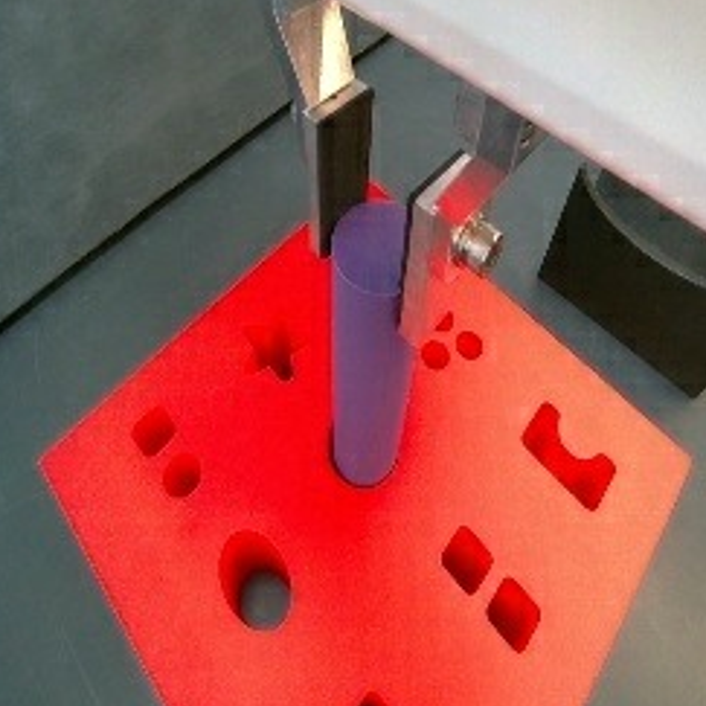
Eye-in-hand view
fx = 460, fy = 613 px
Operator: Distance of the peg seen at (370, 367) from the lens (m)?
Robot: About 0.160 m
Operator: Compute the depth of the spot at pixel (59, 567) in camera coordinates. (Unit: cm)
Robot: About 24.1 cm
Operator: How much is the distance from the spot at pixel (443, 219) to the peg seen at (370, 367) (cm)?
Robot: About 5.8 cm
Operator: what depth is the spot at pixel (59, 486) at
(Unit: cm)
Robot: About 20.9 cm
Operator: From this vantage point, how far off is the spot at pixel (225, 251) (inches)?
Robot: About 13.4 in
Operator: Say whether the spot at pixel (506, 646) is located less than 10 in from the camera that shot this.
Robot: Yes
